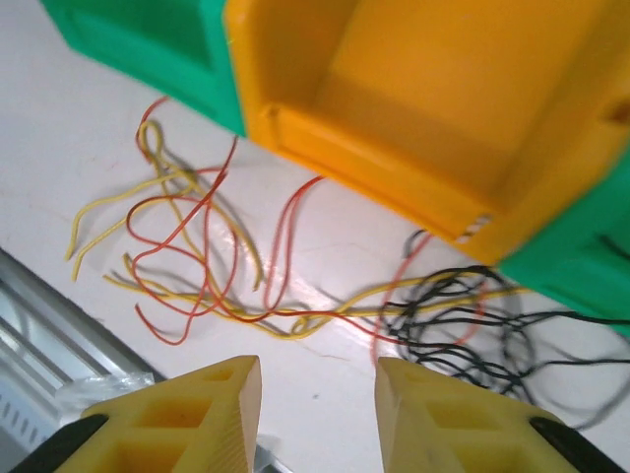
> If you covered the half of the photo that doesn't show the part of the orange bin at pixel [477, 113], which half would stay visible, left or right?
right
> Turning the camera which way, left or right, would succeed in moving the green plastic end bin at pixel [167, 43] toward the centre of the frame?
left
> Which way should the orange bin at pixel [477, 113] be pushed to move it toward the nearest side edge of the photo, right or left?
right
